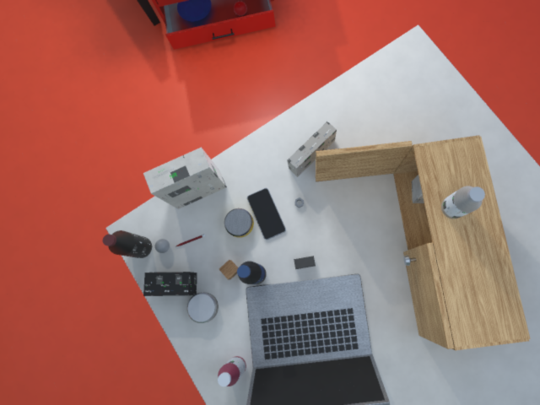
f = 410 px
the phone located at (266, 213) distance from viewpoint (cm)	122.5
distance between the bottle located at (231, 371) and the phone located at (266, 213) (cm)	44.8
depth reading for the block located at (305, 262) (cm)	116.8
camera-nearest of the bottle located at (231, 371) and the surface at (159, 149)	bottle located at (231, 371)
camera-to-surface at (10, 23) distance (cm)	229.9
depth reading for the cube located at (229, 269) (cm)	117.1
